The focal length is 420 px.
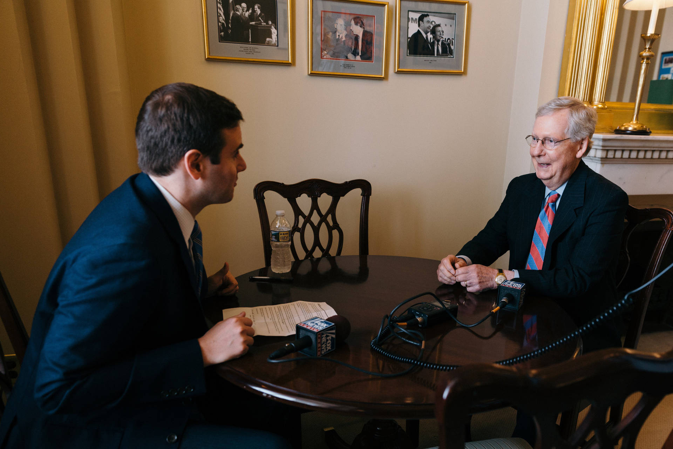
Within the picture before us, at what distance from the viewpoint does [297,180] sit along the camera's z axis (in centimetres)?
249

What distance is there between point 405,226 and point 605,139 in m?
1.22

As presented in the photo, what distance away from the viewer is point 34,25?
5.18 ft

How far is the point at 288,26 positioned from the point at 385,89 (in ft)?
2.17

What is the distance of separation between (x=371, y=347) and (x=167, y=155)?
2.27 ft

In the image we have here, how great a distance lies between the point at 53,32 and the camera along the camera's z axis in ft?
5.22

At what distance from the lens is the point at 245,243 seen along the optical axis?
8.21ft

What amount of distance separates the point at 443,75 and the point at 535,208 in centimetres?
120

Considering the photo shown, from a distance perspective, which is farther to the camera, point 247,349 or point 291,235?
point 291,235

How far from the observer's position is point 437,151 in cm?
269

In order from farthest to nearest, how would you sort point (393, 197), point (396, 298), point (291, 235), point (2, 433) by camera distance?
1. point (393, 197)
2. point (291, 235)
3. point (396, 298)
4. point (2, 433)

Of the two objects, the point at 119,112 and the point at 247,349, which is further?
the point at 119,112

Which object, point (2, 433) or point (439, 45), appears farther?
point (439, 45)

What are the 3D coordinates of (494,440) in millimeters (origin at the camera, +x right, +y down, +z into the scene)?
(420, 573, 1113)

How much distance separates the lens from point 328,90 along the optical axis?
242 cm

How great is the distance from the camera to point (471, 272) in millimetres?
1448

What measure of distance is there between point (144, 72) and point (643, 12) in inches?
115

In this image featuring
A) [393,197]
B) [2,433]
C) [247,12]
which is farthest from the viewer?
[393,197]

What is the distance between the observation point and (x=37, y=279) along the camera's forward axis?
1633 millimetres

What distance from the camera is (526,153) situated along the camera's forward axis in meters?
2.61

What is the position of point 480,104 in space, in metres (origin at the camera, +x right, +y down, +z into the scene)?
(0.92, -0.77, 2.68)

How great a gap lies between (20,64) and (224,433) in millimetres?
1414

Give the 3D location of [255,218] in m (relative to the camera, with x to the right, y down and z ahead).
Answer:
(-0.48, -0.04, 2.47)
